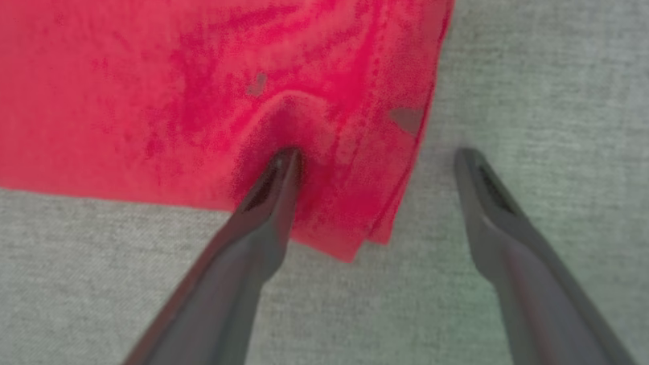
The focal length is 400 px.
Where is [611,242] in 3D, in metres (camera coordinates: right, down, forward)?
(0.074, 0.016, 0.095)

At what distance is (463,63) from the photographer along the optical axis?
0.289ft

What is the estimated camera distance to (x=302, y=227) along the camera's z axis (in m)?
0.105

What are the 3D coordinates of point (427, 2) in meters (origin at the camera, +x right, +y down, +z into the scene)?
(0.022, -0.040, 0.081)

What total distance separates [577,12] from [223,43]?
0.274 feet

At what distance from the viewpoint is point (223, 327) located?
0.226 ft

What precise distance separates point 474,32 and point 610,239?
64mm

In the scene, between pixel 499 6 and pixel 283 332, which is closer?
pixel 499 6

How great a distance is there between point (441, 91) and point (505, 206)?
0.100ft

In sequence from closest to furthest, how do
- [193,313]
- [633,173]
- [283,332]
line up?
[193,313] → [633,173] → [283,332]

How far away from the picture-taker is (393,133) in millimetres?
92

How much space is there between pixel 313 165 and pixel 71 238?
73mm

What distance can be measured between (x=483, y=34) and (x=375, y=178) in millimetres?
43

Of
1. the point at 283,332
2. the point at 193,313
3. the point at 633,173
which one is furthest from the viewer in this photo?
the point at 283,332

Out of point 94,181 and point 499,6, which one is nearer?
point 499,6

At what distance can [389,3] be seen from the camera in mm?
81

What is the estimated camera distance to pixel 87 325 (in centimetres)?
12.8

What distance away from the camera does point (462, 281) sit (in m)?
0.105

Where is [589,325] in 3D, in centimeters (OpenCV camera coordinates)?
(4.2, 2.3, 6.1)

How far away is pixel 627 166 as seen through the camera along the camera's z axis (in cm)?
8.9

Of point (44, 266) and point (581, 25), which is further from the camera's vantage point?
point (44, 266)

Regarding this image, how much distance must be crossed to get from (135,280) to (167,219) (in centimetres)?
2.2

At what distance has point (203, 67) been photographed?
0.095 m
